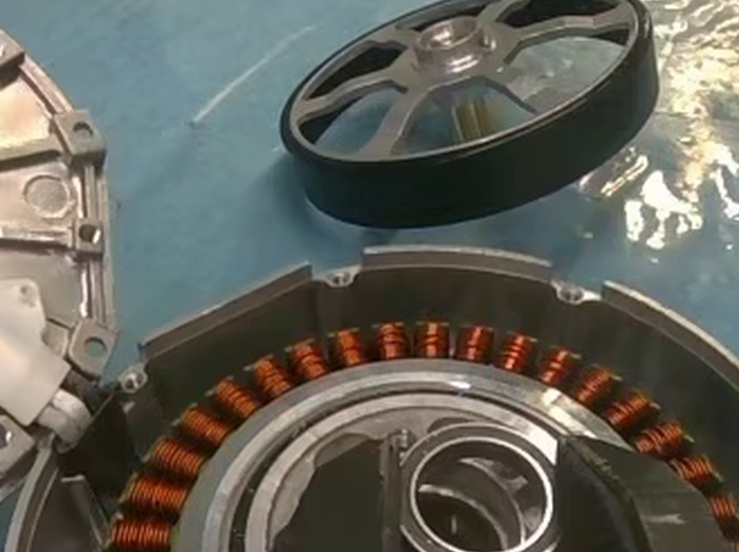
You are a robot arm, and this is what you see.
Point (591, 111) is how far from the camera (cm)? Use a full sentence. The z-distance from the camera to point (591, 111) is 17.1 cm.
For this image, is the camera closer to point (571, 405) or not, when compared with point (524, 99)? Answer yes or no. yes
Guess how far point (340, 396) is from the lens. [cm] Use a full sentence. From the viewpoint of this photo, point (340, 396) is 11.7 cm away.
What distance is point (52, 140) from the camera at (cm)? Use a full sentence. The camera is separated from point (52, 140) by 12.9 cm.
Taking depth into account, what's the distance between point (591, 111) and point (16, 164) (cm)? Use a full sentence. Between point (591, 111) and point (16, 164), the distance is 10.2 cm.
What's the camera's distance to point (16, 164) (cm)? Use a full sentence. The estimated depth of point (16, 164) from the camera is 12.5 cm.
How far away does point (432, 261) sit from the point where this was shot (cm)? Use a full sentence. The z-distance from the camera to point (432, 261) is 12.9 cm.
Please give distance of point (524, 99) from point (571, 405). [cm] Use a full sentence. Between point (524, 99) and point (571, 405), the distance is 8.1 cm.
